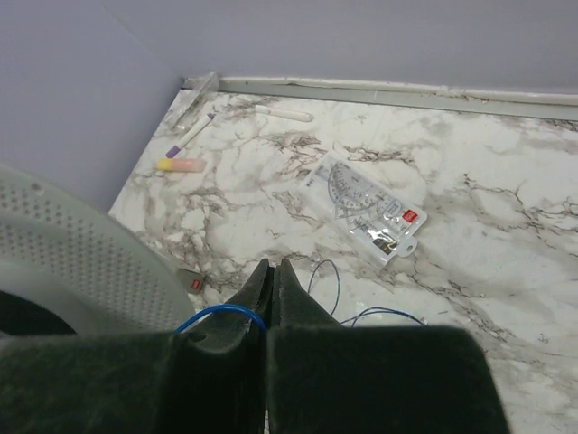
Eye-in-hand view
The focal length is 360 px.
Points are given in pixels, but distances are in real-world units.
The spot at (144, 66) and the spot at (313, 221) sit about 58.0 cm from each other.
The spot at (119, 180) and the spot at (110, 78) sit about 21.8 cm from each other.
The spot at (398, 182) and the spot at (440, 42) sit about 16.1 cm from each other.
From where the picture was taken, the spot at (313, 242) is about 45.5 cm away.
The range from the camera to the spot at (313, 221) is 46.8 cm.
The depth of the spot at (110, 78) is 73.4 cm.
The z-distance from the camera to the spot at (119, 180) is 80.3 cm.
